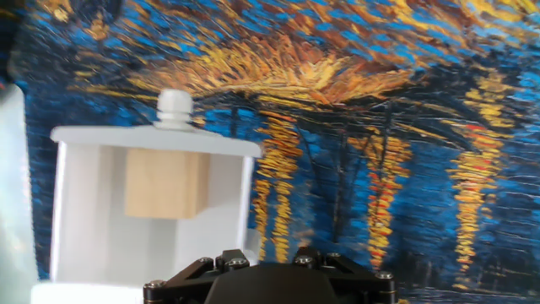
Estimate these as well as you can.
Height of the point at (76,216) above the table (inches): 6.4
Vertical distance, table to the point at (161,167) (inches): 6.5
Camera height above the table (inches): 19.2
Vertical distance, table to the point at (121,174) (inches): 4.0
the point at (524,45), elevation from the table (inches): 0.0
